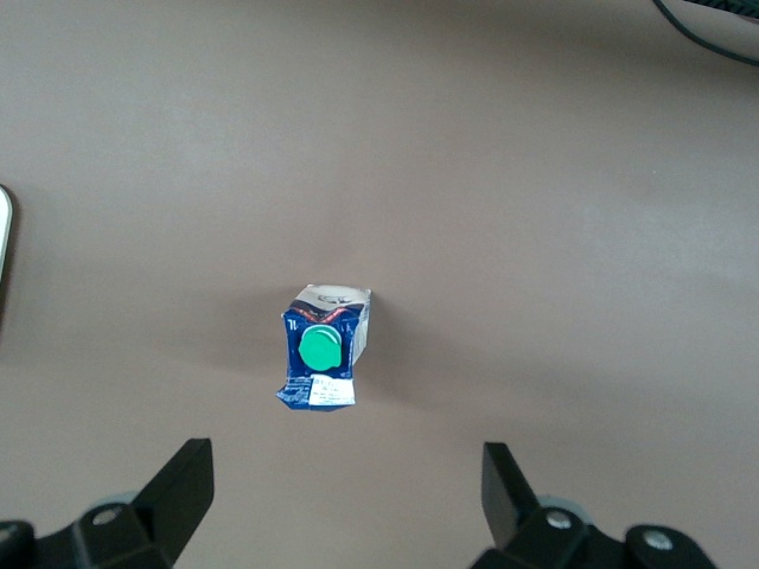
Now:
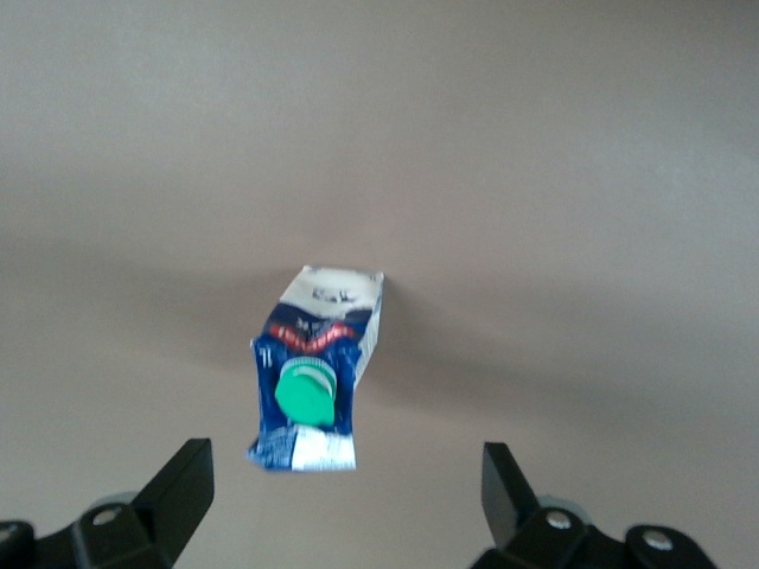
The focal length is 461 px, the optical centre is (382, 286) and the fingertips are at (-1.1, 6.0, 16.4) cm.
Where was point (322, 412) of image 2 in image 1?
[333, 360]
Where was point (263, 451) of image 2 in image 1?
[289, 392]
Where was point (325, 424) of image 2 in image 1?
[334, 369]
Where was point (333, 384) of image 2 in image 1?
[339, 342]
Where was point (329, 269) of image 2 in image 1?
[327, 285]
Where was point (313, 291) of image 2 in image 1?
[318, 296]
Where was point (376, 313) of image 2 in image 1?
[365, 317]
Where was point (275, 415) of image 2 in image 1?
[298, 366]
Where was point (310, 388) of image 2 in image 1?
[325, 340]
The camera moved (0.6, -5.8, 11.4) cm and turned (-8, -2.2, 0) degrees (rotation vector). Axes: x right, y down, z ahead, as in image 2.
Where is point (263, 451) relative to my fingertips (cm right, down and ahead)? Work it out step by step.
Same point in image 1: (289, 392)
Lens distortion: small
With the camera's turn undone = (289, 392) rotated by (8, 2.2, 0) degrees = (309, 325)
Parallax in y = 325 - 451 = -126 px
Pixels from centre = 325 - 286 = 39 px
Depth = (focal length * move down - pixels from centre * move ahead) / parallax = (461 * (-5.8) - 39 * 11.4) / (-126) = (-2673.8 - 444.6) / (-126) = -3118.4 / (-126) = 24.7 cm
Right of the camera = (x - centre x) * depth / focal length = (263 - 382) * 24.7 / 461 = -6.4 cm
Down from the camera = (y - centre y) * depth / focal length = (451 - 286) * 24.7 / 461 = 8.8 cm
From the fingertips = (right, down, depth) - fingertips = (-6.4, 8.8, 24.7) - (-1.1, 6.0, 16.4) = (-5.3, 2.8, 8.3) cm
Is that point where the fingertips would close? no
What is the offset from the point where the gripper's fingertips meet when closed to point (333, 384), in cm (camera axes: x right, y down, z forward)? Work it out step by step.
Same point in image 1: (339, 342)
Lens distortion: small
With the camera's turn undone = (339, 342) rotated by (8, 2.2, 0) degrees = (357, 277)
Parallax in y = 277 - 384 = -107 px
Pixels from centre = 277 - 286 = -9 px
Depth = (focal length * move down - pixels from centre * move ahead) / parallax = (461 * (-5.8) - (-9) * 11.4) / (-107) = (-2673.8 - (-102.6)) / (-107) = -2571.2 / (-107) = 24.0 cm
Right of the camera = (x - centre x) * depth / focal length = (333 - 382) * 24.0 / 461 = -2.6 cm
Down from the camera = (y - centre y) * depth / focal length = (384 - 286) * 24.0 / 461 = 5.1 cm
From the fingertips = (right, down, depth) - fingertips = (-2.6, 5.1, 24.0) - (-1.1, 6.0, 16.4) = (-1.5, -0.9, 7.6) cm
Is that point where the fingertips would close? no
